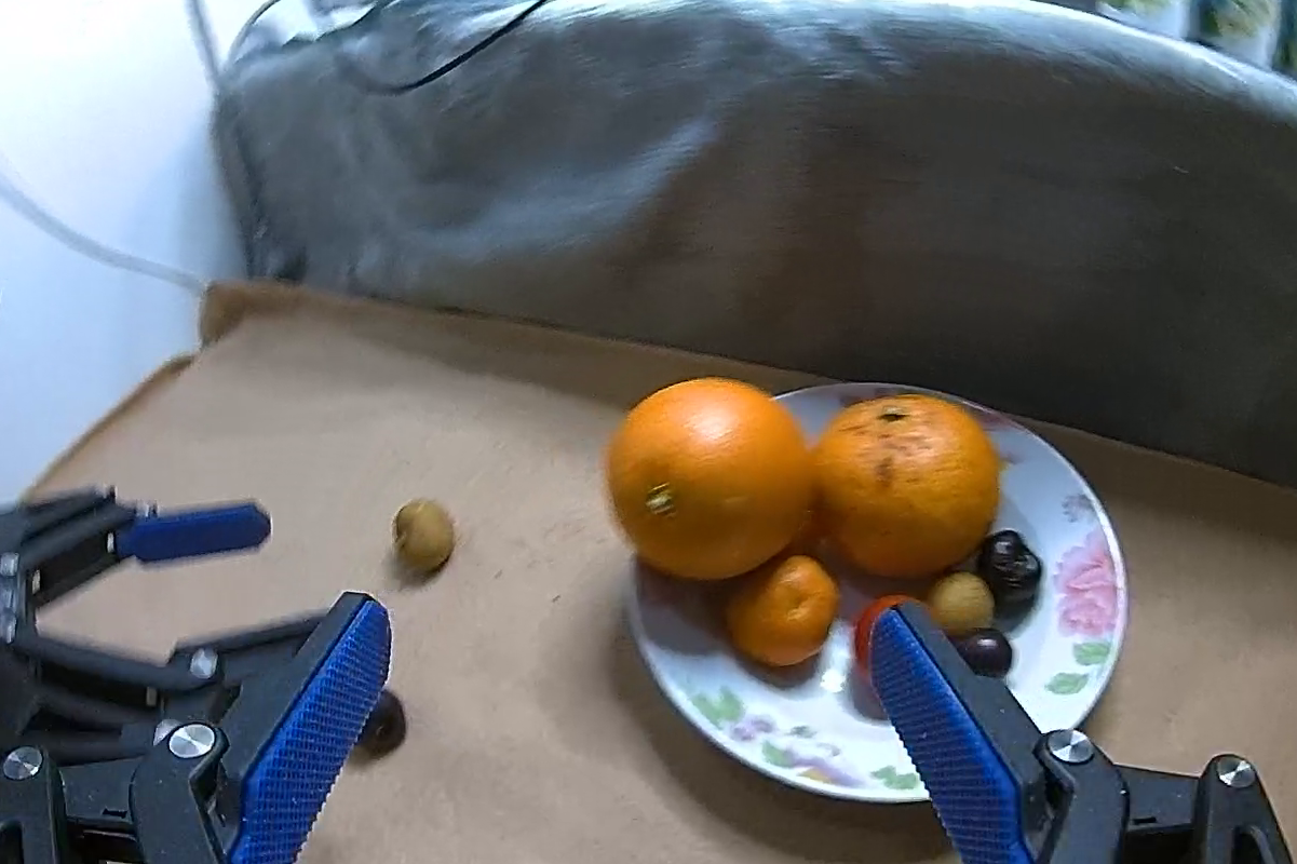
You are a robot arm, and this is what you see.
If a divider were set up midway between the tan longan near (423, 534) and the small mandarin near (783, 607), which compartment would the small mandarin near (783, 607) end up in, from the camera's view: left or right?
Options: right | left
right
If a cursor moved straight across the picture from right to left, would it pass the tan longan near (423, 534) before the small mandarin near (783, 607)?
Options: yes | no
no
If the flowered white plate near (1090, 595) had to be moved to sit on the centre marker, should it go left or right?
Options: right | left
left
